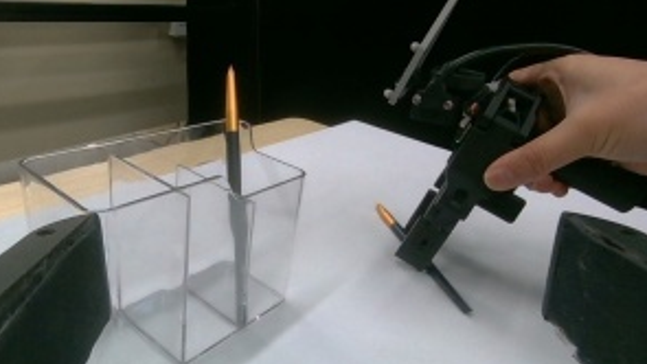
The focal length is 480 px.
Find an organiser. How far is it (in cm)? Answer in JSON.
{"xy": [200, 240], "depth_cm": 20.9}
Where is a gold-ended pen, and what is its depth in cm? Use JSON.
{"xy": [384, 213], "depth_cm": 40.3}
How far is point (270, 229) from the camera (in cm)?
25.0
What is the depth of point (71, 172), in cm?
21.4
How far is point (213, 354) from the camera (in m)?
0.248
